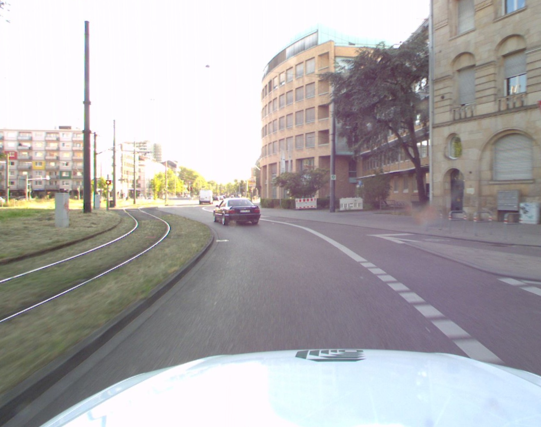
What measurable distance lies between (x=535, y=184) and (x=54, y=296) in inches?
766

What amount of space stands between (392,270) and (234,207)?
14.0 m

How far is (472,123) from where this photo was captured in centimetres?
2087

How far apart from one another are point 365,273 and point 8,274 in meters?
6.69

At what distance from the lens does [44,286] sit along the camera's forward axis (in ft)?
23.6

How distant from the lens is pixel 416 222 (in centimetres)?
2047

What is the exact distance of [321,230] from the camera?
16991mm

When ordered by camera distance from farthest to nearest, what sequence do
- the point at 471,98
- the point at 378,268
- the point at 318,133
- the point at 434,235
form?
1. the point at 318,133
2. the point at 471,98
3. the point at 434,235
4. the point at 378,268

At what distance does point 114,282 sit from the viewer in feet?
24.2

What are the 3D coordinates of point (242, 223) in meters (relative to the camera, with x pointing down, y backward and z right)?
(0.50, -22.62, -1.36)

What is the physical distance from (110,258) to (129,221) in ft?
49.1

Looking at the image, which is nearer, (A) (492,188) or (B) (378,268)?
(B) (378,268)

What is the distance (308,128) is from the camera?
193 ft

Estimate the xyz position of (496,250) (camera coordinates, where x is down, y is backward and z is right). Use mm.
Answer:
(902, -9704, 5656)

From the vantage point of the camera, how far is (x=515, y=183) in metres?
18.9

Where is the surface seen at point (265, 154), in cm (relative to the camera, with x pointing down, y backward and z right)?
(-1058, -7484, -47)

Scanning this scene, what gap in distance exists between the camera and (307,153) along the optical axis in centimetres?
5908

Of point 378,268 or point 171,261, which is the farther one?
point 171,261

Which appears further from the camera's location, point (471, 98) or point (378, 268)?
point (471, 98)

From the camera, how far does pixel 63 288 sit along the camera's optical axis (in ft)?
23.2

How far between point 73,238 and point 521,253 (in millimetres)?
13005

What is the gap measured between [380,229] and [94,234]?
11037 millimetres

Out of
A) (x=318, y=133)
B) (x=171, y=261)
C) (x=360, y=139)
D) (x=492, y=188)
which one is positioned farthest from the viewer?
(x=318, y=133)
